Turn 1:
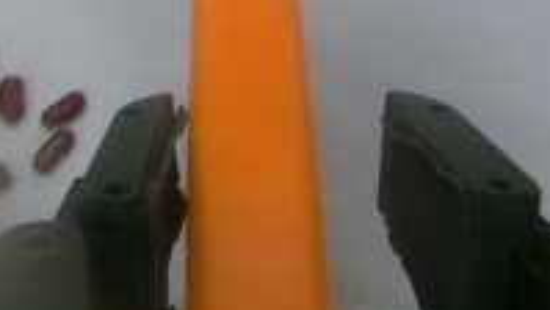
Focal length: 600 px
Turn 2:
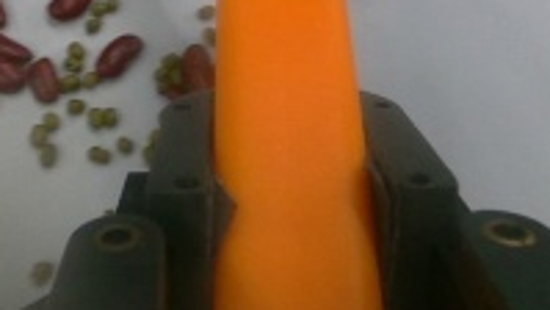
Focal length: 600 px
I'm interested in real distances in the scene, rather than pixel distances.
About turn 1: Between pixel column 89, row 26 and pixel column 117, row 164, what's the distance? 12.9 cm
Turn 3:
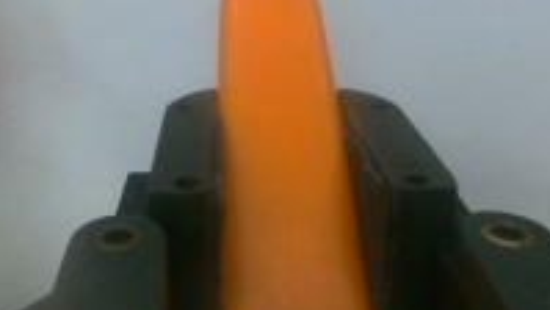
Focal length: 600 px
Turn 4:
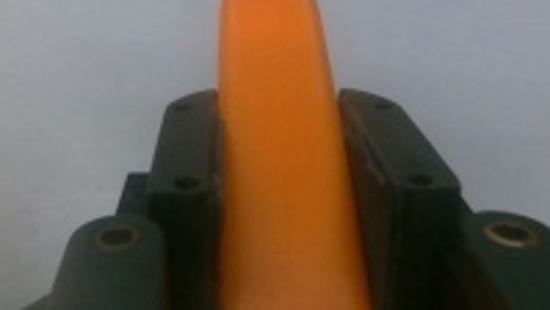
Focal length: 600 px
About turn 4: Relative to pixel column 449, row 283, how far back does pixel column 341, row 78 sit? 13.6 cm
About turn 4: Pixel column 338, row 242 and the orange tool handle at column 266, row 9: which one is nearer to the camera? pixel column 338, row 242
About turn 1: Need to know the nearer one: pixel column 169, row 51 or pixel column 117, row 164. pixel column 117, row 164
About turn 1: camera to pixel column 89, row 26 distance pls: 19.3 cm
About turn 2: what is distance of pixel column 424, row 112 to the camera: 18.0 cm
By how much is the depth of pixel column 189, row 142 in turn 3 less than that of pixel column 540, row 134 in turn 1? 9.2 cm
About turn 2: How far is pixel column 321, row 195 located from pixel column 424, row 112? 10.9 cm
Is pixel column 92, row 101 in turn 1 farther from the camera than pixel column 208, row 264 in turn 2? yep
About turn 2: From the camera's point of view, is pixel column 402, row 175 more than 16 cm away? nope
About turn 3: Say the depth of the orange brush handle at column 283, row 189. 9.1 cm
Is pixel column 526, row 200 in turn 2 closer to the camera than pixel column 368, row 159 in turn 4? nope
